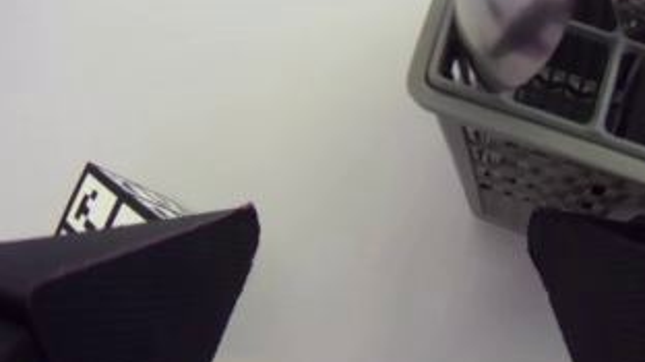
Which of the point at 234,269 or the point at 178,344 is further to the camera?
the point at 234,269

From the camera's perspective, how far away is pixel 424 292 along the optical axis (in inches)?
11.07

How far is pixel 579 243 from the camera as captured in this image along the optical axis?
78 mm

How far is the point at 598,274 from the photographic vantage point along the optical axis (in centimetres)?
7.0

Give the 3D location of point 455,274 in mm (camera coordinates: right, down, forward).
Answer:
(80, 59, 278)

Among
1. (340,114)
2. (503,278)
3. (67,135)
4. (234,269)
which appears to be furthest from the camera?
(67,135)

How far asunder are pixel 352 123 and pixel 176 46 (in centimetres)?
17.3

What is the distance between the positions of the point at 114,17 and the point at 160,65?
0.305 ft

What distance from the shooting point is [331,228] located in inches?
12.01

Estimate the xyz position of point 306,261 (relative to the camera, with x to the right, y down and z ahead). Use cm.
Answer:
(-1.1, 5.3, 30.5)

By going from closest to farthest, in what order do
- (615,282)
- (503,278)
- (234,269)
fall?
(615,282) < (234,269) < (503,278)

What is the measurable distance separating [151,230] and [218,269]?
0.068ft

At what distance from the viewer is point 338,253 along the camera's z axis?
0.301 m

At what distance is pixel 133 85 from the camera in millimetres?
378

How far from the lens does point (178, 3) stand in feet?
1.264

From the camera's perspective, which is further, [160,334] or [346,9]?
[346,9]

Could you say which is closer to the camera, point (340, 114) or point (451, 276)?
point (451, 276)

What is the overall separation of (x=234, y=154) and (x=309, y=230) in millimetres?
79

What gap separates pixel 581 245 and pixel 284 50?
298 mm

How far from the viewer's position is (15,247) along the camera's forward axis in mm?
59

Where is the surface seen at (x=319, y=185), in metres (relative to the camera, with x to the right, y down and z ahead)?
(-0.002, 0.003, 0.313)

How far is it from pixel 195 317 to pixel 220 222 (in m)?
0.021

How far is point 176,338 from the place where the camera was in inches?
3.06
